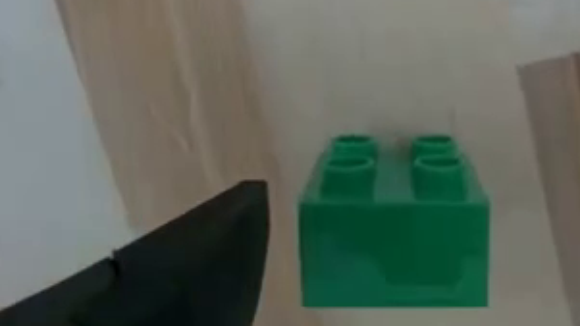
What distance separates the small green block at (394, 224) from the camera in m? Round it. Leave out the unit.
0.11
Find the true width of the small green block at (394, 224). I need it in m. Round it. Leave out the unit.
0.03
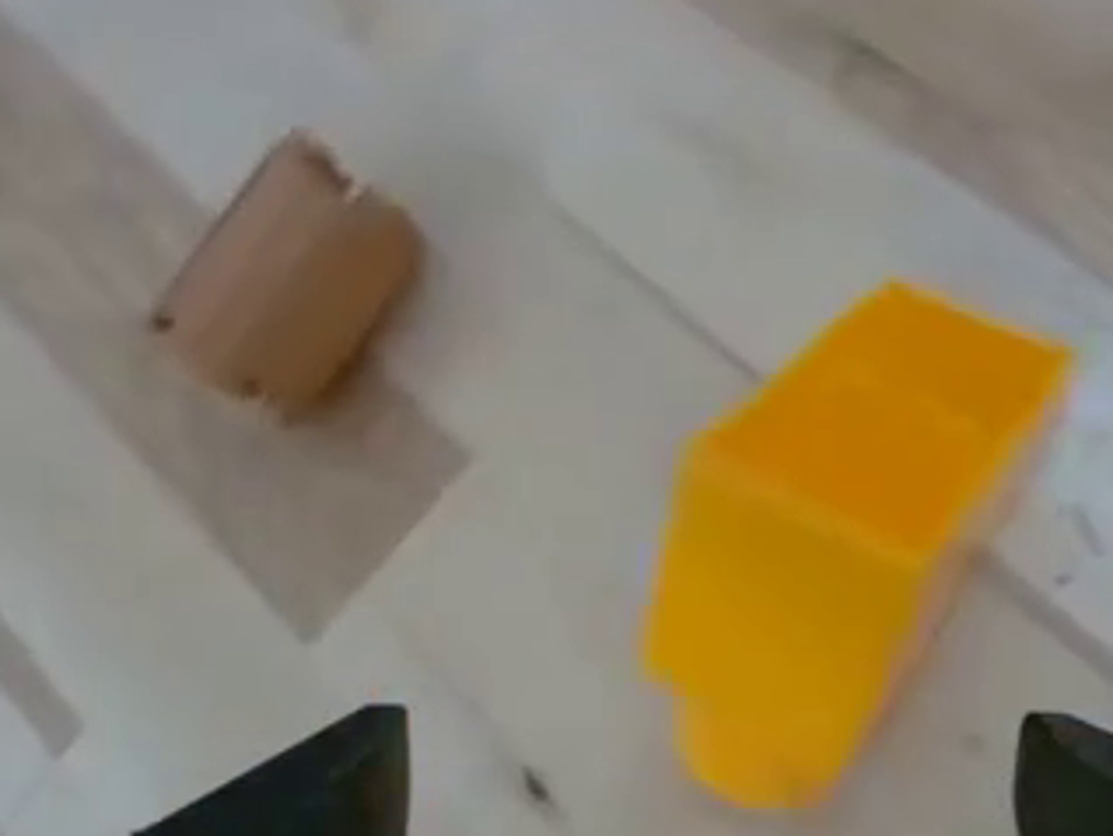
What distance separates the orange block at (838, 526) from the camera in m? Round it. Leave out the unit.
0.14
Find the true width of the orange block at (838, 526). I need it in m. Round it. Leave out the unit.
0.04
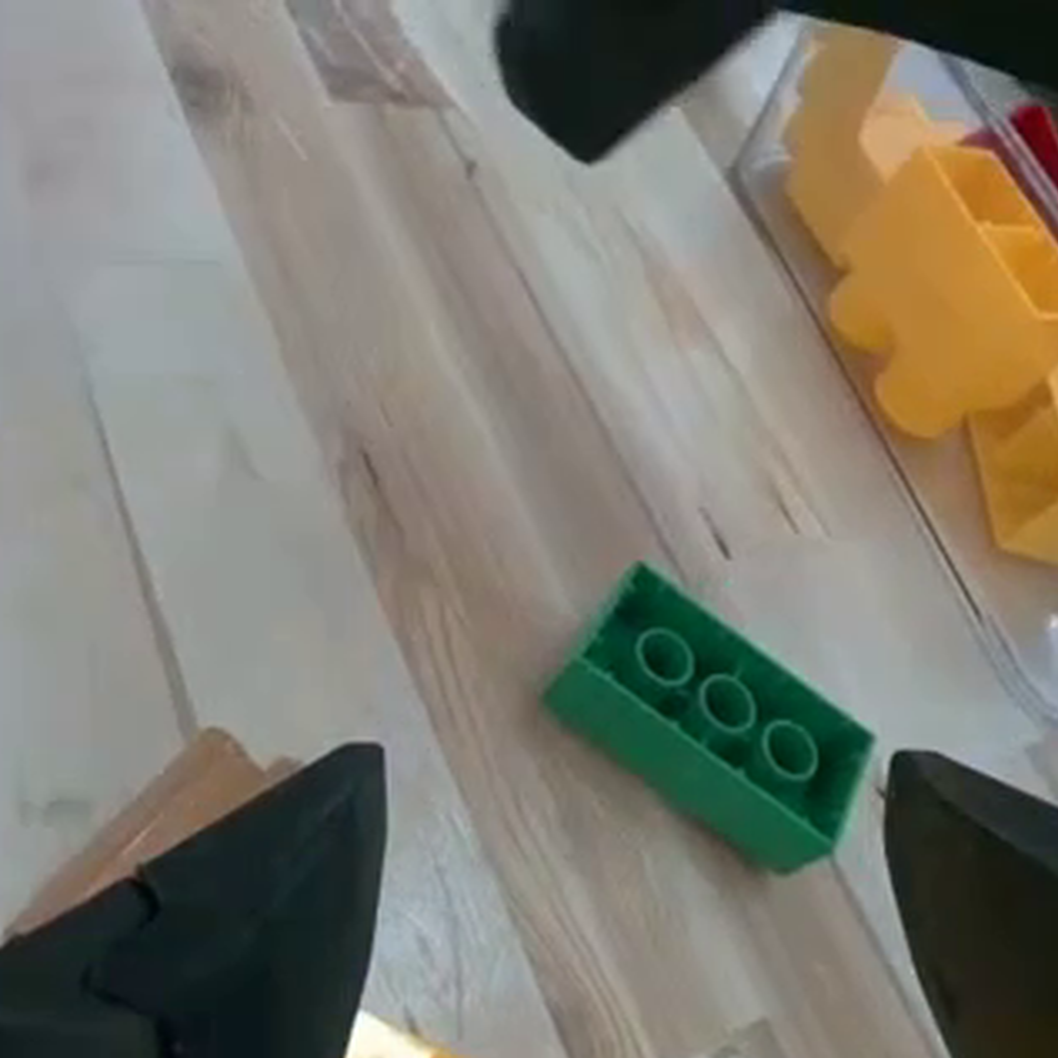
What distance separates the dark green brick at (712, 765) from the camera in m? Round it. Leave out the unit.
0.21
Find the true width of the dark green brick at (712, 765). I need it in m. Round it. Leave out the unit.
0.04
